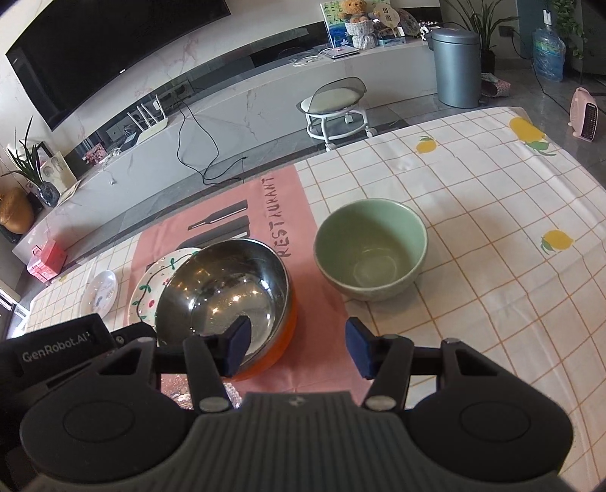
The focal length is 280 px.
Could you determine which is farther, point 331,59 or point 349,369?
point 331,59

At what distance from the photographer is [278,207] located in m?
0.37

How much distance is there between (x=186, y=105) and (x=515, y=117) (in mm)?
1438

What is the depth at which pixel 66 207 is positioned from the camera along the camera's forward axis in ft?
4.23

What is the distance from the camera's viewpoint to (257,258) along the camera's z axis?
240 mm

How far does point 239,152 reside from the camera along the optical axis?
1349 mm

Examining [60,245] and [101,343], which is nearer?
[101,343]

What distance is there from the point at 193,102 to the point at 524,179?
4.868 feet

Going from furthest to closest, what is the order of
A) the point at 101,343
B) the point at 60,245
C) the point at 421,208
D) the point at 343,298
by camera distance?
the point at 60,245 > the point at 421,208 > the point at 343,298 > the point at 101,343

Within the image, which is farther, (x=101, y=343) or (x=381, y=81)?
(x=381, y=81)

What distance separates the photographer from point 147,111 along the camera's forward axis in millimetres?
1229

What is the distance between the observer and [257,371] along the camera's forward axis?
0.20 meters

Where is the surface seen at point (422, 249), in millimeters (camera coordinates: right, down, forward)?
(101, -5, 218)

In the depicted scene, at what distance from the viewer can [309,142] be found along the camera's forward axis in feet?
4.03

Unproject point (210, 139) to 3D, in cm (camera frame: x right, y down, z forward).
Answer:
(-43.0, -56.9, 126.4)

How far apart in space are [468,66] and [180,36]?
135.0cm

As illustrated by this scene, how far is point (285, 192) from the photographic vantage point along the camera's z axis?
386mm

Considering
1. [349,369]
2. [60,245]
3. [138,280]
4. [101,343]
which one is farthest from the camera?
[60,245]

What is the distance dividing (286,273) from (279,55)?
1.51 meters

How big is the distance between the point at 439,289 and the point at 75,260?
1.88 meters

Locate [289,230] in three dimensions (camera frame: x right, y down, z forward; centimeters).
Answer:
(-1.1, -3.0, 33.8)

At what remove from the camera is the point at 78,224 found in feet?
4.58

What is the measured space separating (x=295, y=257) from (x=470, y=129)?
1.140 ft
